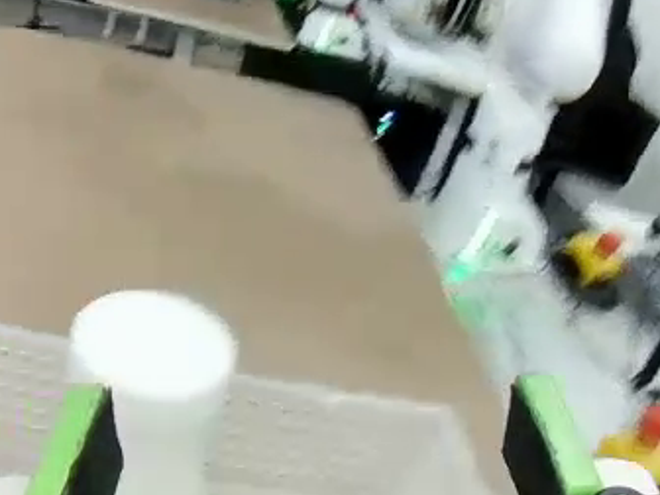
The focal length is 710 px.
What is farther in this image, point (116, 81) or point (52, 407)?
point (116, 81)

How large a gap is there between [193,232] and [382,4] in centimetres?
252.7

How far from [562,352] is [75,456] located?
927 mm

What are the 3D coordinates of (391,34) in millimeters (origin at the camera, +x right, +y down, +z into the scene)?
(217, -736, 2381)

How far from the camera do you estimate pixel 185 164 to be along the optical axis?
2.506ft

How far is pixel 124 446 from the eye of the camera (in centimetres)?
21.9

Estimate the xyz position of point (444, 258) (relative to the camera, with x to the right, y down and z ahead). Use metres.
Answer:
(0.173, 0.017, 1.063)

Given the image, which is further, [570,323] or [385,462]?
[570,323]

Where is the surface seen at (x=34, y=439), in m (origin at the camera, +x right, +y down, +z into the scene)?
(-0.164, 0.109, 0.365)

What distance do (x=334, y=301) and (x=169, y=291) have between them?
0.148 meters

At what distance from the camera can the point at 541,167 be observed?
106.34 inches

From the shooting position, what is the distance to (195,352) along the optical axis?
227mm

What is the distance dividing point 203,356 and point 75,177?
1.594 ft

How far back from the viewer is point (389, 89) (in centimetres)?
296.0

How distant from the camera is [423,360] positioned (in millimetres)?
581

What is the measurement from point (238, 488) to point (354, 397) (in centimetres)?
8.7

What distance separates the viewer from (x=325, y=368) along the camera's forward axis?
531mm

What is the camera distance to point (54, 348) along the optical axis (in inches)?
13.48

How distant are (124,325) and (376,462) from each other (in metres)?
0.227

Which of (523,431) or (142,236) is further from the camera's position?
(142,236)

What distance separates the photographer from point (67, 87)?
855mm

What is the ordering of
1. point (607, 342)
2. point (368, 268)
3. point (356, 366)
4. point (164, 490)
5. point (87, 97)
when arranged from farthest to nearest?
point (607, 342) > point (87, 97) > point (368, 268) > point (356, 366) > point (164, 490)

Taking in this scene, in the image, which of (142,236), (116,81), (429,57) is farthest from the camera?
(429,57)
